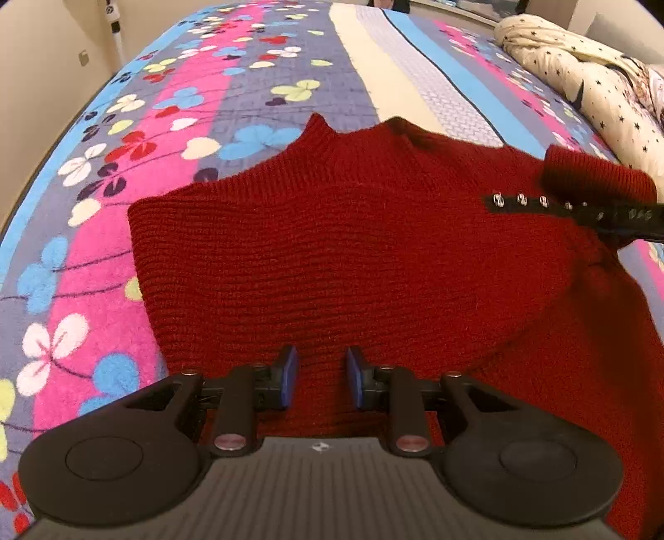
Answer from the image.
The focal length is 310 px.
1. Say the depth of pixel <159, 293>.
0.167 meters
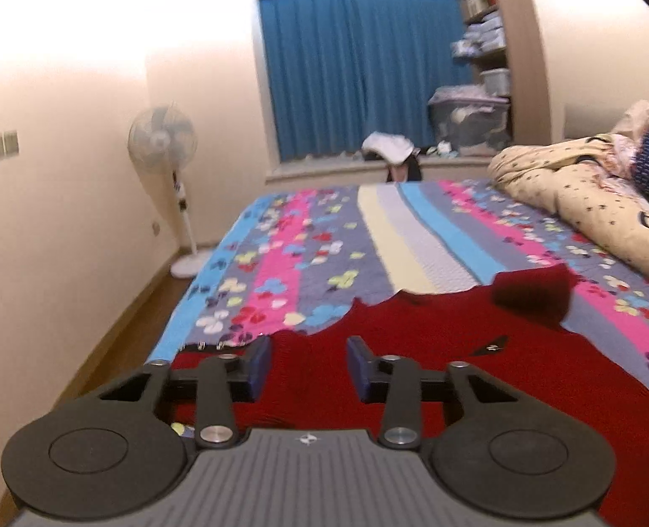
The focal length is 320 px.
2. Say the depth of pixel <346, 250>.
0.898 meters
